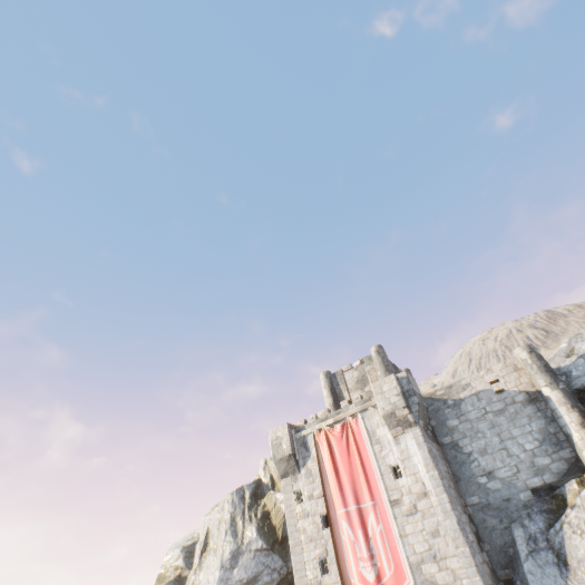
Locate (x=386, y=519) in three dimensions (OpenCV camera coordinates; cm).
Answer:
(447, 1099, 1688)

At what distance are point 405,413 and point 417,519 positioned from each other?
15.4 feet

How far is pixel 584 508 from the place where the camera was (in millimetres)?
14148

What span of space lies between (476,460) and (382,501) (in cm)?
549

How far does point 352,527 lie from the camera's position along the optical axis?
1742cm

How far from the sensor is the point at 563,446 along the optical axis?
16.9 m

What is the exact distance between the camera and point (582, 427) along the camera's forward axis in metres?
16.3

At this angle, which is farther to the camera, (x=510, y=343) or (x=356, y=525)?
(x=510, y=343)

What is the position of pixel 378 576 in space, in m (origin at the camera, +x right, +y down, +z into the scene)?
(3.87, 12.98, 15.89)

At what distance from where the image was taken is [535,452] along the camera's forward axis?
56.8 ft

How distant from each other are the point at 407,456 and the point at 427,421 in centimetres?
248

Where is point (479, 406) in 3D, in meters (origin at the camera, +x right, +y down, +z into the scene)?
(10.27, 6.37, 19.66)

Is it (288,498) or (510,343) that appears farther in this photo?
(510,343)

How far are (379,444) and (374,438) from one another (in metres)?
0.37

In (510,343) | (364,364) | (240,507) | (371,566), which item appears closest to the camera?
(371,566)

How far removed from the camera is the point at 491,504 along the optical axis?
56.8 feet

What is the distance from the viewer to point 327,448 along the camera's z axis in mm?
20089

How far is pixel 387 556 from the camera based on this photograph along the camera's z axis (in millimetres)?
16092

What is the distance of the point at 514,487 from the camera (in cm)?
1715

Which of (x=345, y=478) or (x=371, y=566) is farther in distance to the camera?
(x=345, y=478)

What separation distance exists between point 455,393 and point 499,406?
2286 mm

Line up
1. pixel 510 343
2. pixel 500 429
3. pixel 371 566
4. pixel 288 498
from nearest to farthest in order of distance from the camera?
pixel 371 566, pixel 500 429, pixel 288 498, pixel 510 343

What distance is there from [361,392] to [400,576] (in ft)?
40.0
